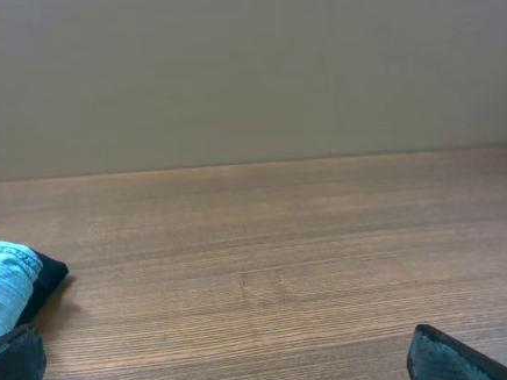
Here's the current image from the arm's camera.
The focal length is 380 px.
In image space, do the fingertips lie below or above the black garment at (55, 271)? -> below
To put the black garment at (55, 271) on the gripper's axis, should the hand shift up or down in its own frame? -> down
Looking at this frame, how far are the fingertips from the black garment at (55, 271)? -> 12.0 in
